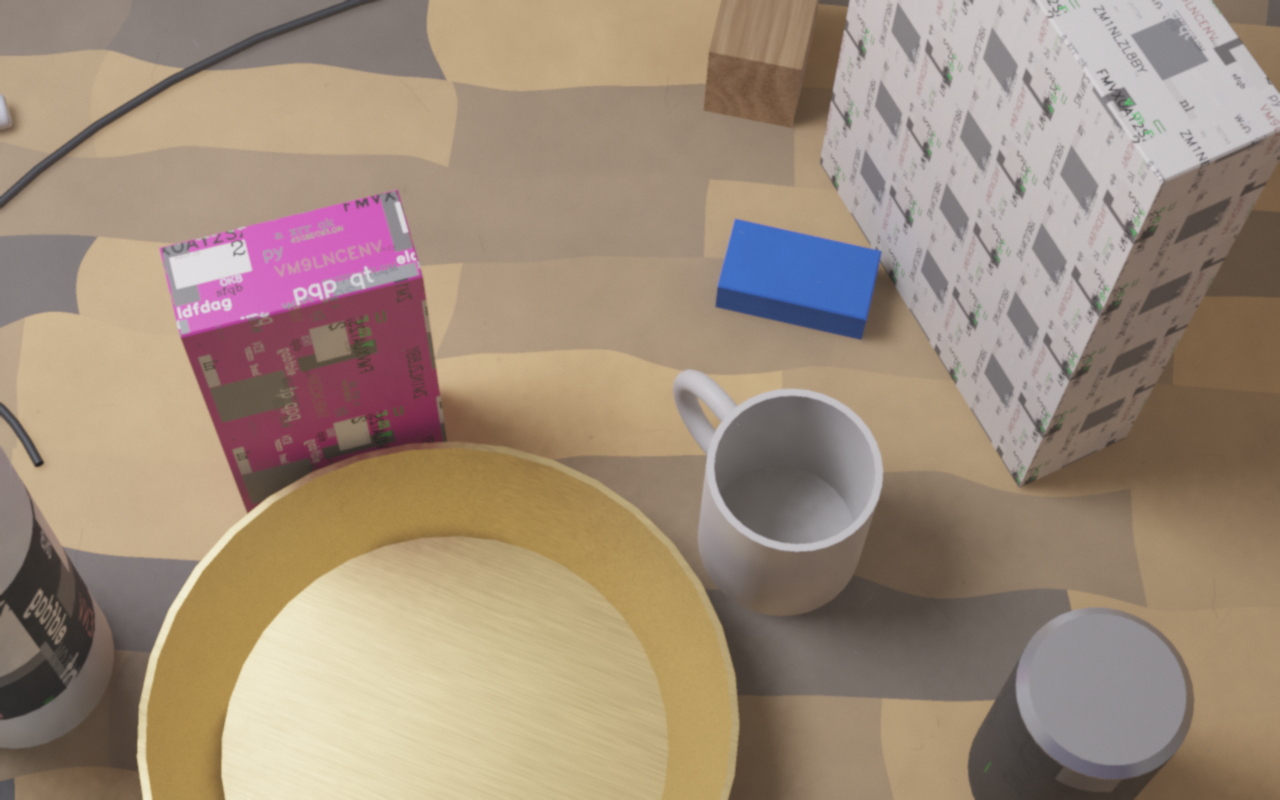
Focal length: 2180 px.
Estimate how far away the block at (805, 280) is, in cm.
98.2
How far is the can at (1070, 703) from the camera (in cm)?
83.9
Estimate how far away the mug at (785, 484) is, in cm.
88.6
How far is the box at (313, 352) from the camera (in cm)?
83.0
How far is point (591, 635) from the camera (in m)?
0.930
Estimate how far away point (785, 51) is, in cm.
100.2
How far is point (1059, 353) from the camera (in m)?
0.863
